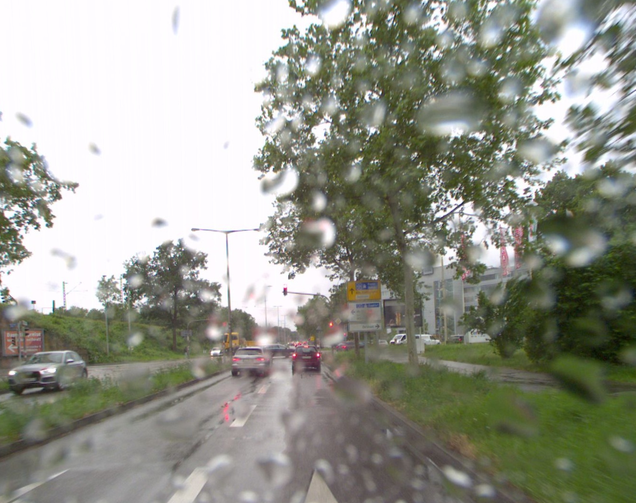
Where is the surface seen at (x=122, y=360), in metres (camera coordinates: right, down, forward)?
(-23.67, 12.84, 53.43)

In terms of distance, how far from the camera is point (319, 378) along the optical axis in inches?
1031

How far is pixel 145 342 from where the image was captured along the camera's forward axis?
74913 mm

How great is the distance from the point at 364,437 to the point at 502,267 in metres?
27.6

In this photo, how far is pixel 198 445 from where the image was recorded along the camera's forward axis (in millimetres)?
6454

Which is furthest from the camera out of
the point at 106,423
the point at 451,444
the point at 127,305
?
the point at 127,305

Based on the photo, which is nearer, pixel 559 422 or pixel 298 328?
pixel 559 422

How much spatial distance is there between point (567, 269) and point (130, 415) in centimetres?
1519

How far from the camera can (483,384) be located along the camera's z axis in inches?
530

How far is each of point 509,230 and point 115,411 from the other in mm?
13130

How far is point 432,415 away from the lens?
727cm

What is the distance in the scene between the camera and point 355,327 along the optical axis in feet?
87.6

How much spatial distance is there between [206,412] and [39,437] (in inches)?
141

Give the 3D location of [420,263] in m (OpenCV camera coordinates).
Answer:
(5.73, 0.77, 26.73)

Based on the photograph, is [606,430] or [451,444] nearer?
[606,430]

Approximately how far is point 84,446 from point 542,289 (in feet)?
54.7

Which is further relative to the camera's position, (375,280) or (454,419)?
(375,280)

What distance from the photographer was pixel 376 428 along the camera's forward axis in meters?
25.5

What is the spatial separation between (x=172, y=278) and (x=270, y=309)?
57.0 m

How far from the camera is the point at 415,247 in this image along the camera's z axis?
95.0 ft

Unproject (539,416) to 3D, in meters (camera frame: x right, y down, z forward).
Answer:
(2.73, 2.01, 5.59)

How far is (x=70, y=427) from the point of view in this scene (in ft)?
25.8

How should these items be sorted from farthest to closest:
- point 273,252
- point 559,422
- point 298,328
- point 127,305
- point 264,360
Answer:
point 127,305 → point 273,252 → point 298,328 → point 264,360 → point 559,422
